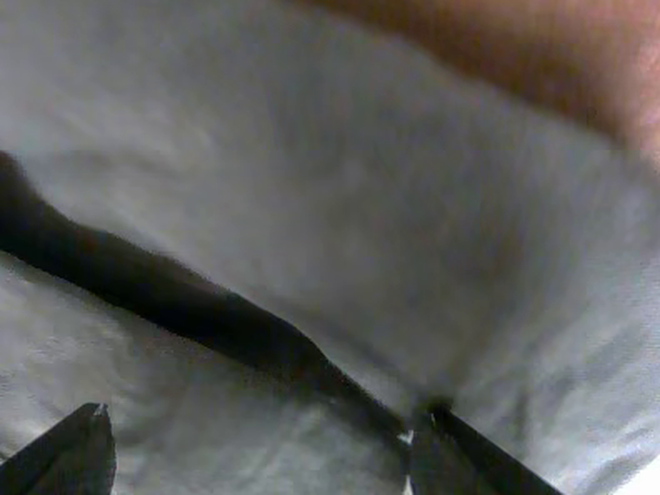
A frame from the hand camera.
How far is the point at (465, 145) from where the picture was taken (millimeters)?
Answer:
96 mm
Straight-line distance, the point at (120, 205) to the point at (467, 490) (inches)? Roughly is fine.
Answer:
3 in
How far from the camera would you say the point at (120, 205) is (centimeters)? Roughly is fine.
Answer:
11 cm
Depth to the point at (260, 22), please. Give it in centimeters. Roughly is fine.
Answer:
9 cm
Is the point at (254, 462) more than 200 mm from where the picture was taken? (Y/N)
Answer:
N
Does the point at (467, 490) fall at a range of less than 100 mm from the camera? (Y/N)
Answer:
Y
